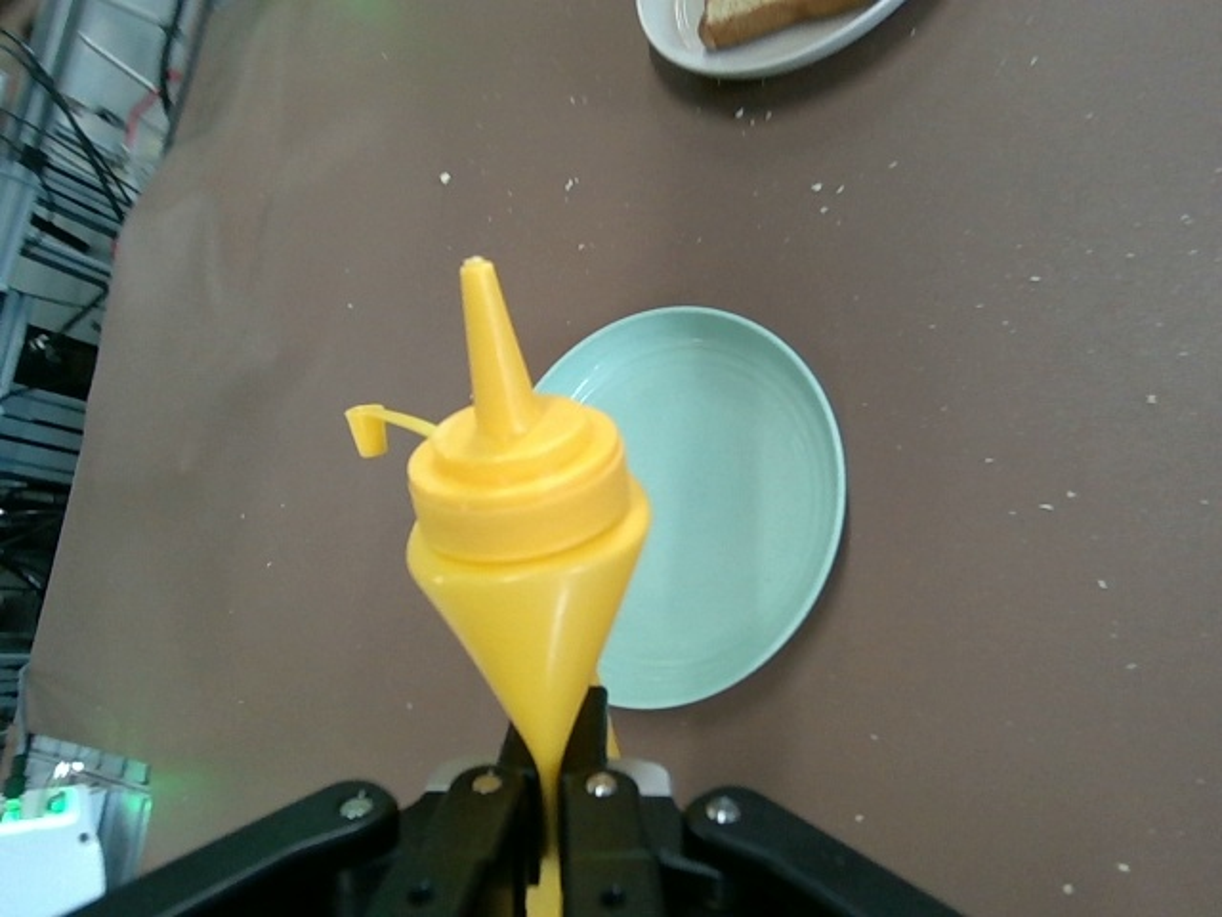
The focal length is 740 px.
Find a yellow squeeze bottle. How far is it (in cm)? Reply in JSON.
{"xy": [531, 511], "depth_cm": 11.6}
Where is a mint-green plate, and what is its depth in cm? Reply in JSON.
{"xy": [722, 415], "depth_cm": 37.1}
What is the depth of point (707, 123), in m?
0.43
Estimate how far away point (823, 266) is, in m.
0.37
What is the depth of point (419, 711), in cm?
43.9
